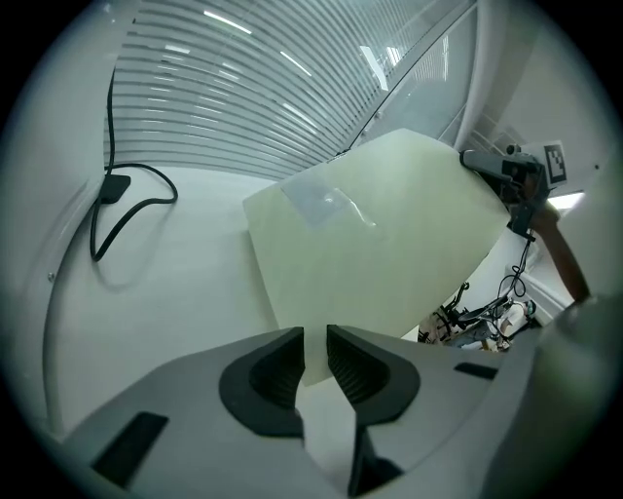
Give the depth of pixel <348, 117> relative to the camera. Pixel <348, 117> has a depth from the camera of 16.6 in.
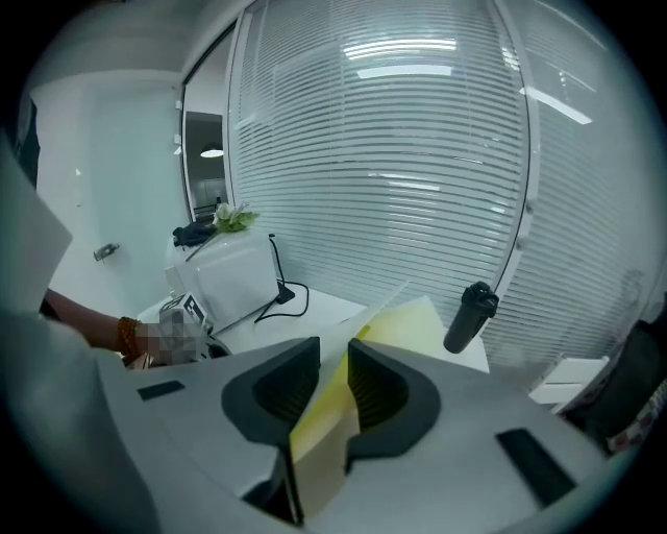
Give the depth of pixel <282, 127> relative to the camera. Pixel <282, 127> has a depth from the camera of 17.4 in.
